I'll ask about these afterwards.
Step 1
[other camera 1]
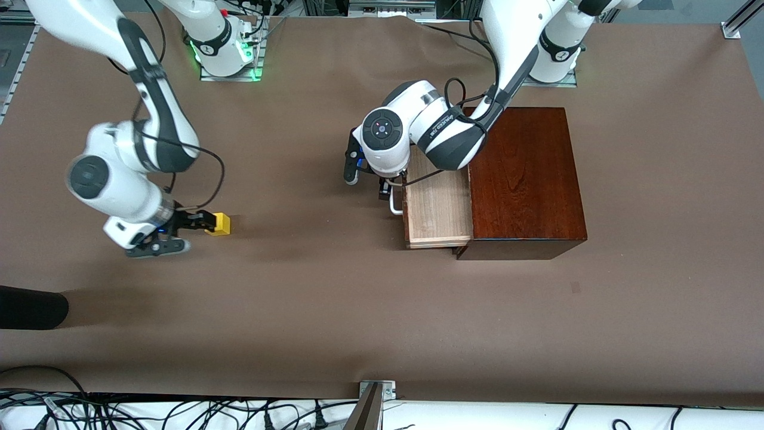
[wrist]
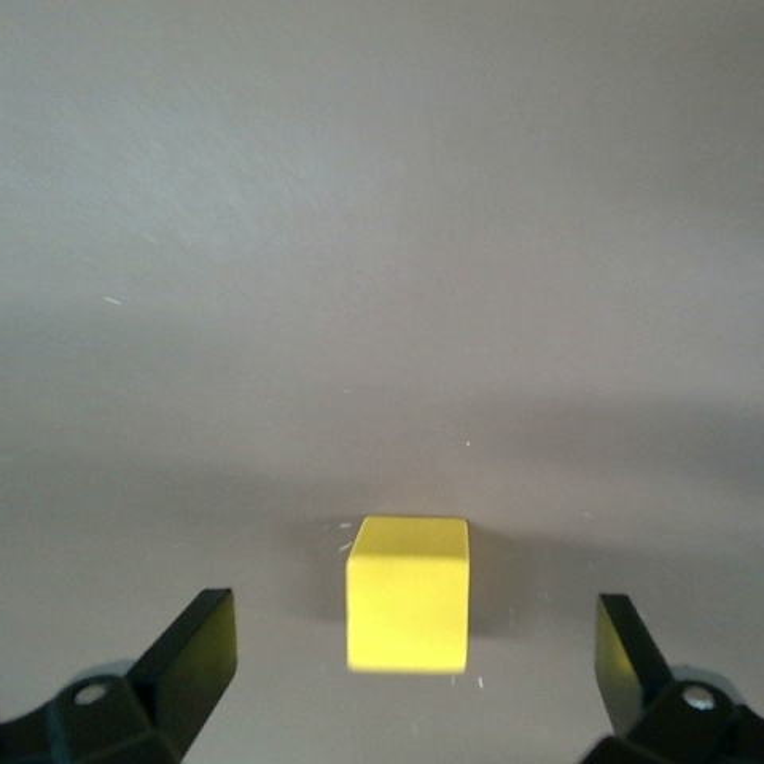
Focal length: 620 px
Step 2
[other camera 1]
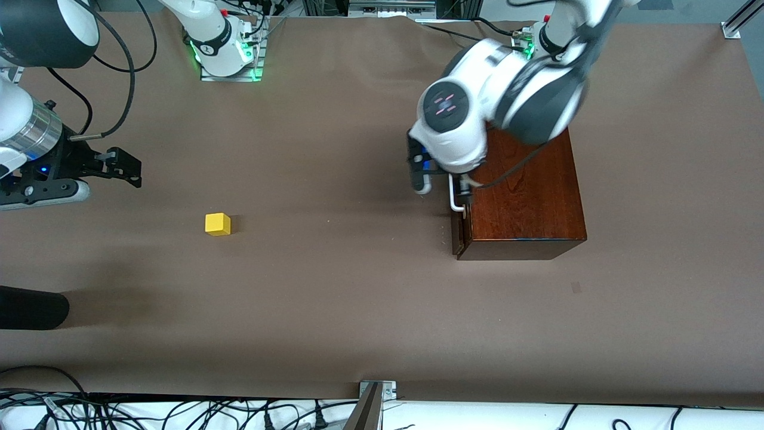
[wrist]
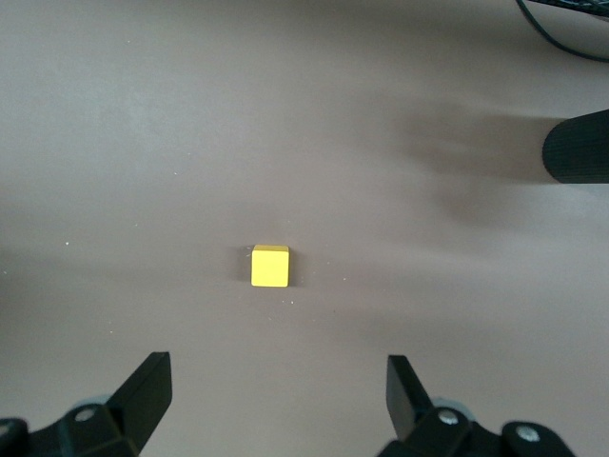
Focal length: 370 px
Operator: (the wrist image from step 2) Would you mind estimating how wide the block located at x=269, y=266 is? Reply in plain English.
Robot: The block located at x=269, y=266 has a width of 5.3 centimeters.
